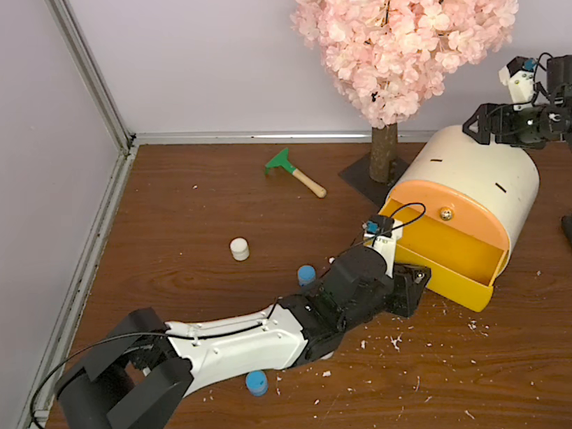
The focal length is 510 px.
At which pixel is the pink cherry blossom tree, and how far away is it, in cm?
(387, 16), 68.4 cm
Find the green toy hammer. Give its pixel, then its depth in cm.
(283, 158), 115.0 cm
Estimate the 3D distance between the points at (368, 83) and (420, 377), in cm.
50.4
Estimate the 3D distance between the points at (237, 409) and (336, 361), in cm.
18.2
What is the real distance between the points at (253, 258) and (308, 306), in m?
0.379
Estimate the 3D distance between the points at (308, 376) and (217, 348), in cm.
40.5
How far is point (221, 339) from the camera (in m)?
0.520
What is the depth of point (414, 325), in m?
0.929
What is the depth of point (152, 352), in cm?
48.5
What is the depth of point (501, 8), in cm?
74.7
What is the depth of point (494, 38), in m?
0.798
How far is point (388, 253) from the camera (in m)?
0.748
